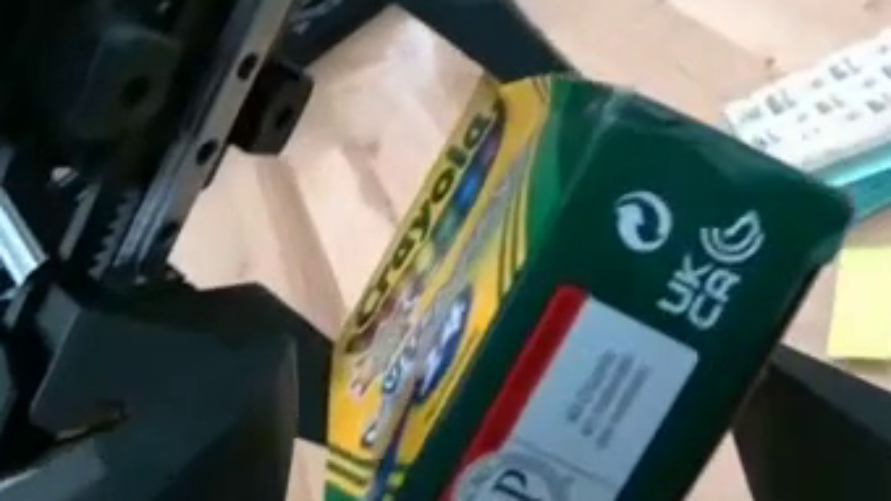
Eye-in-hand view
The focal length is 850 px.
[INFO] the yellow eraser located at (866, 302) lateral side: Right.
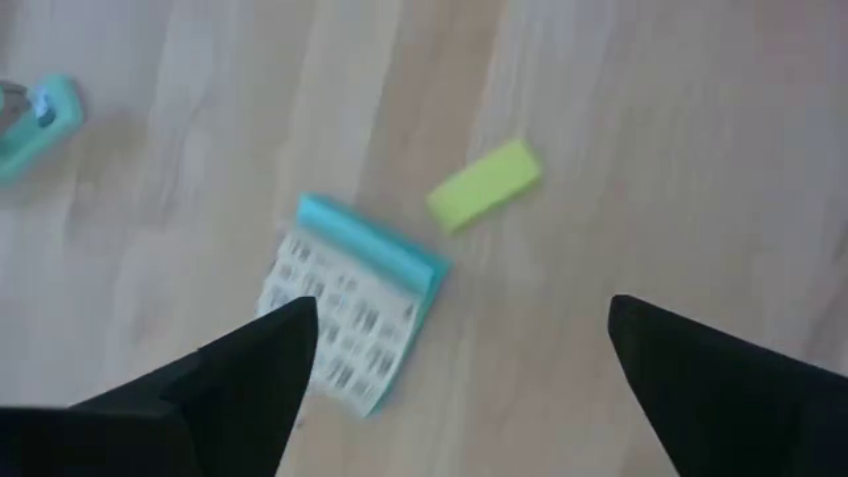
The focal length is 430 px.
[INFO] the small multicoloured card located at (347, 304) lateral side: Left.
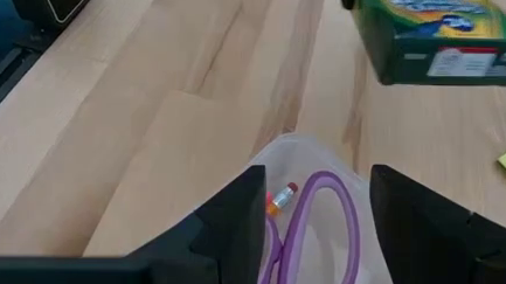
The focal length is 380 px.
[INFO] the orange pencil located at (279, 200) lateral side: Left.
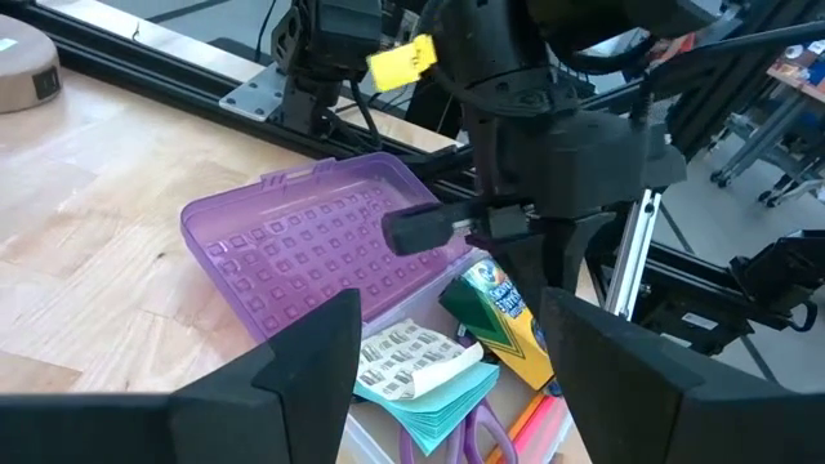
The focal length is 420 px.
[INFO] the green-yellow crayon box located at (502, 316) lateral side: Right.
